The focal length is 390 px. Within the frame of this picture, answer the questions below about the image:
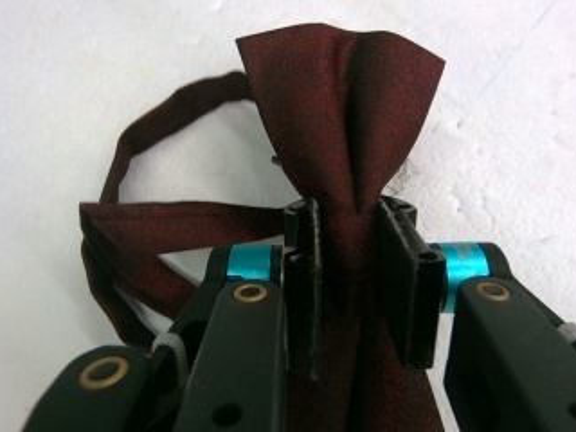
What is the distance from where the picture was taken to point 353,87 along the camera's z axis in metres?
0.108

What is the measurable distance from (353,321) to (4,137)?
138 millimetres

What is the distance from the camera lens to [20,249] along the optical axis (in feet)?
0.431

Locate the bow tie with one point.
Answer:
[348, 117]

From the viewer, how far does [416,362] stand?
0.264 ft

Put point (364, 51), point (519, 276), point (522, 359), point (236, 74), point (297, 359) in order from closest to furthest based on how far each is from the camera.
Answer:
point (522, 359)
point (297, 359)
point (364, 51)
point (519, 276)
point (236, 74)

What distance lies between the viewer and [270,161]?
0.462 feet

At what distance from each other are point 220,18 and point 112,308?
12.0cm

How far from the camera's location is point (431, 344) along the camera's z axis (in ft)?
0.259

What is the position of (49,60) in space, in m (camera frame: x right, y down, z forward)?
(-0.092, -0.060, 0.155)

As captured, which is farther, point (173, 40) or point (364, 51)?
point (173, 40)

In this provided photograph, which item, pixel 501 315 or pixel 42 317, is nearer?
pixel 501 315

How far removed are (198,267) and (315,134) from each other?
49mm

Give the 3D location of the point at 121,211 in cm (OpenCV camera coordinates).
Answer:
(-4.6, -0.1, 11.1)

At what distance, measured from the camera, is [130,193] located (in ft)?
0.451

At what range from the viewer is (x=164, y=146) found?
0.143 meters

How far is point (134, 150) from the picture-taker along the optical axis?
0.467 feet

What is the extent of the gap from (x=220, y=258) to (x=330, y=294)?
0.103 feet
